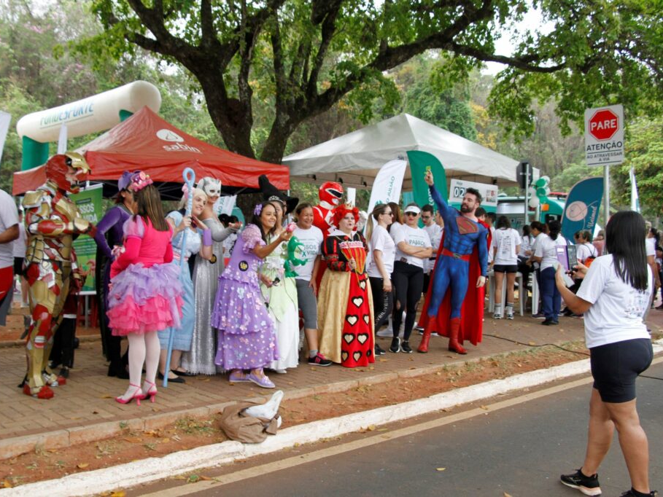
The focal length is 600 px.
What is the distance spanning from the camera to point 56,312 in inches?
207

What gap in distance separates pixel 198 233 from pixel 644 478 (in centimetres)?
436

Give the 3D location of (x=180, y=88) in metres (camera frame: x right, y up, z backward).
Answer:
(-7.38, 7.83, -29.20)

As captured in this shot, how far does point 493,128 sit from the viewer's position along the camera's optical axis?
42892 millimetres

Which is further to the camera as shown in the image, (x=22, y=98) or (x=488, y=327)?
(x=22, y=98)

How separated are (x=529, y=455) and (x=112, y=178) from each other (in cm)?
558

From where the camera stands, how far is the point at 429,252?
8017 millimetres

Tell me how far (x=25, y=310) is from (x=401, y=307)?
561 cm

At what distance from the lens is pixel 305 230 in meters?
6.85

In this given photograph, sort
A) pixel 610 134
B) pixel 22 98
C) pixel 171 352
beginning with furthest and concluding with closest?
pixel 22 98
pixel 610 134
pixel 171 352

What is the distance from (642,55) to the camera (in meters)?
12.3

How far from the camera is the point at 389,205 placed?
821 cm

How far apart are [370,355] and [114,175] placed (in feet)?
12.5

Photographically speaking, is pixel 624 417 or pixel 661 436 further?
pixel 661 436

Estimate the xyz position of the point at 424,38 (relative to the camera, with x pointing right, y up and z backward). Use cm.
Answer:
(186, 419, -1193)

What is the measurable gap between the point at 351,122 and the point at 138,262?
22.7 m

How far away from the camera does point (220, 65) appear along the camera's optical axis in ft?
36.0

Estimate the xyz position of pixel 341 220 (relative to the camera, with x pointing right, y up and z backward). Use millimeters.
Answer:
(119, 327, -6974)

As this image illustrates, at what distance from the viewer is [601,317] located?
3789 millimetres

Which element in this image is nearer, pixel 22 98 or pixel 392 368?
pixel 392 368

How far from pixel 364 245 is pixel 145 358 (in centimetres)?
287

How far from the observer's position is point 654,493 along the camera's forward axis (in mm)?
3772

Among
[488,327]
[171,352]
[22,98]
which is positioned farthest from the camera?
[22,98]
